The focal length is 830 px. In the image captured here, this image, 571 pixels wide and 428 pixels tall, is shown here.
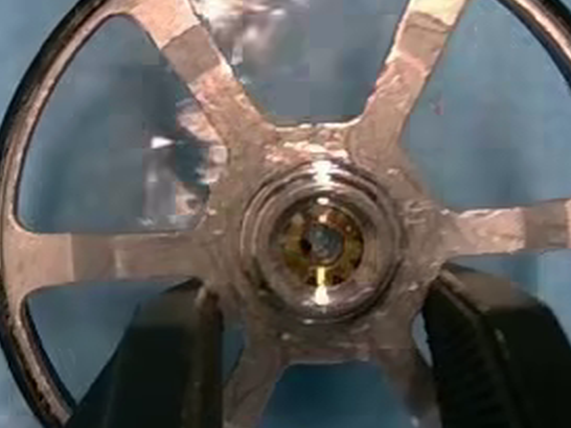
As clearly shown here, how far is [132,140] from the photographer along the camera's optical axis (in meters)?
0.156

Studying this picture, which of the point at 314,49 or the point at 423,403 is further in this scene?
the point at 314,49

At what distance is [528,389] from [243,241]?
0.116 feet

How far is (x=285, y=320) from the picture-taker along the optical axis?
9.4cm

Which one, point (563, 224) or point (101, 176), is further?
point (101, 176)

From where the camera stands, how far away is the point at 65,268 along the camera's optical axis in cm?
9.9

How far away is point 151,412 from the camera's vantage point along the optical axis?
0.072 meters

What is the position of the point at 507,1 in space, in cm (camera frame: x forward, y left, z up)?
(9.8, -2.7, 2.6)

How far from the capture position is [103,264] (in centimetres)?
10.0

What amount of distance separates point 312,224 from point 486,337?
0.079ft

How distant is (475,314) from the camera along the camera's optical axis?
83 mm

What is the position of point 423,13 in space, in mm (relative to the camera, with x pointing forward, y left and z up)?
(95, -16, 23)

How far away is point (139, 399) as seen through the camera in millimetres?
73

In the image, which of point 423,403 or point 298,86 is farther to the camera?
point 298,86

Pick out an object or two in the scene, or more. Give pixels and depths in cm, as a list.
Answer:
- spoked rotor [323,232]: 9.4 cm

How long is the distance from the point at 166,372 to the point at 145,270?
2.5 centimetres

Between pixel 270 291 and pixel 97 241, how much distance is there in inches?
0.89

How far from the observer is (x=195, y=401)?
74mm
